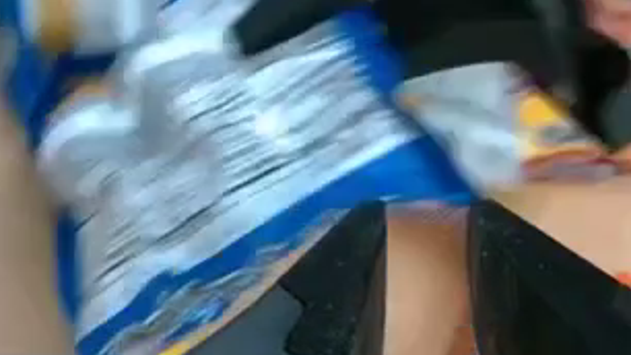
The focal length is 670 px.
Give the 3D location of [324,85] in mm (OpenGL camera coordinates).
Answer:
(3, 24, -172)

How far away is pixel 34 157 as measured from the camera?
9.66 inches

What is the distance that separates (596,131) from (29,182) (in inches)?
7.74

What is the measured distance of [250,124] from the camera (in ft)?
0.56

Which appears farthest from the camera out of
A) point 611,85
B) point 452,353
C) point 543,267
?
point 452,353

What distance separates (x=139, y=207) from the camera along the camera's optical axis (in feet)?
0.59

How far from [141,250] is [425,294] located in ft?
0.63

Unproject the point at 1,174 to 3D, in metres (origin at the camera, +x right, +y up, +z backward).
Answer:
(-0.108, 0.002, -0.238)

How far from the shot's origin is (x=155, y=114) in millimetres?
180

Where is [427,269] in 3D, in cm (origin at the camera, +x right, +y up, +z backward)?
(5.8, -4.6, -34.4)

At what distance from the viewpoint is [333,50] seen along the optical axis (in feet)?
0.58

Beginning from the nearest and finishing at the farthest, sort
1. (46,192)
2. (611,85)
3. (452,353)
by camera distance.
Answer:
1. (611,85)
2. (46,192)
3. (452,353)

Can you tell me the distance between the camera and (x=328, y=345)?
63mm

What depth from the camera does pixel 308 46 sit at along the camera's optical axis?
17.6cm

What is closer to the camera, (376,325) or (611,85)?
(376,325)

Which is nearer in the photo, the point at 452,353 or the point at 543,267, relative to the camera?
the point at 543,267

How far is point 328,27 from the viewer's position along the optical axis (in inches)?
6.96

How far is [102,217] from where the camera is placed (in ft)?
0.61

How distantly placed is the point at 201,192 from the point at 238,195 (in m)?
0.01

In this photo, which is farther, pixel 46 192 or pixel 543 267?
pixel 46 192

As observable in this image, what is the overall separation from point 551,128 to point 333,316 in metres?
0.33

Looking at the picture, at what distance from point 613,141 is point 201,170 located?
13.9 cm

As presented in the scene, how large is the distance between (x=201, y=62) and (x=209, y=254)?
0.163ft
